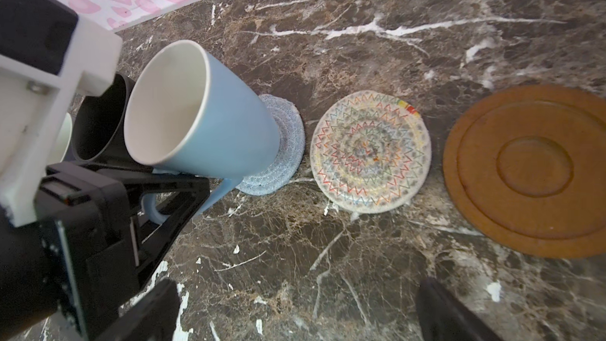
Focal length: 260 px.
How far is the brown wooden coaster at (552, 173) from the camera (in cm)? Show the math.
Physical size ≈ 10.8 cm
Edge pixels: (536, 255), (568, 88)
Size in the image = √((568 - 536)² + (255 - 88)²) = 170 px
Depth = focal length × physical size / size in the image = 260 × 10.8 / 170 = 16.5 cm
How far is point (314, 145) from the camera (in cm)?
25.5
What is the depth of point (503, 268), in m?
0.174
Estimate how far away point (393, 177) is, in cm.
21.4
